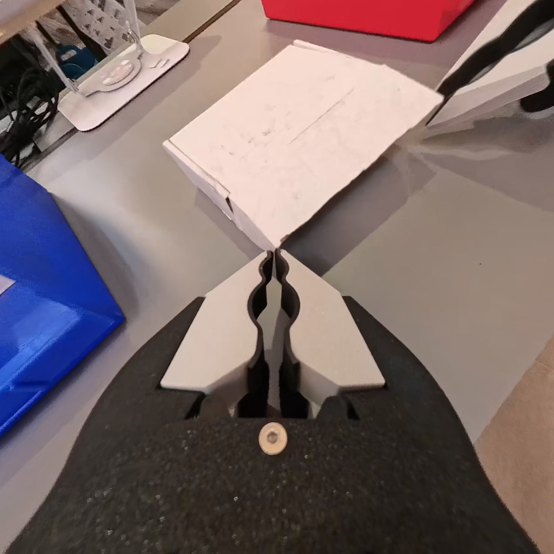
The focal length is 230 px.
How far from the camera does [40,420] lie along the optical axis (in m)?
0.19

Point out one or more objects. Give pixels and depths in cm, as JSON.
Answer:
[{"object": "red bin", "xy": [359, 18], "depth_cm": 27.5}, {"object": "closed white mailer box", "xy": [299, 135], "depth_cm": 16.1}, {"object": "blue bin", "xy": [45, 284], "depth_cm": 13.9}]

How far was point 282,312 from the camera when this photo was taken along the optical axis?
0.17m

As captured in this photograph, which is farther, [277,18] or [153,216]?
[277,18]

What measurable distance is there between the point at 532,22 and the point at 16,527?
465 mm

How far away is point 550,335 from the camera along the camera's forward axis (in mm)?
132

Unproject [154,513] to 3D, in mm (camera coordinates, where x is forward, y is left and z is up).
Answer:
(40, 21, -41)

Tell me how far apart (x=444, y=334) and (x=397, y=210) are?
97mm

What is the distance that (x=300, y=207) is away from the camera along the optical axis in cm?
14.2

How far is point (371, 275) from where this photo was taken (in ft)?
0.56

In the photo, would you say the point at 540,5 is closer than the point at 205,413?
No

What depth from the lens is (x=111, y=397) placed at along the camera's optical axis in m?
0.06

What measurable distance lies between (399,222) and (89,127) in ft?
1.50

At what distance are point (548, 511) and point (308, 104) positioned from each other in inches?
10.40

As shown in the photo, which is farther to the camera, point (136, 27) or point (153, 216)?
point (136, 27)

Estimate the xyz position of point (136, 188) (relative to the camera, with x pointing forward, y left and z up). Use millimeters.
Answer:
(275, 167, 105)

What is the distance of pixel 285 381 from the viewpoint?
15.5 cm

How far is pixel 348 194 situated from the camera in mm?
201
